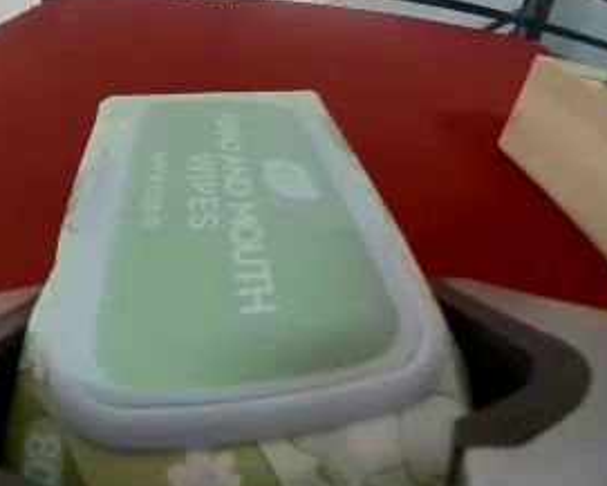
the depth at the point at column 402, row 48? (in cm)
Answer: 44.7 centimeters
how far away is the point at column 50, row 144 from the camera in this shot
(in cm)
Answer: 17.3 centimeters
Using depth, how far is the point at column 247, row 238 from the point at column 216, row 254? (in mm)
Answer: 10 millimeters
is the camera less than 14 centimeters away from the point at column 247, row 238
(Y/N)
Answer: Y
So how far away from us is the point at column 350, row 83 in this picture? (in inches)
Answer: 12.5 inches
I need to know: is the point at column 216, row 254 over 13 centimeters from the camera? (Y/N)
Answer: N
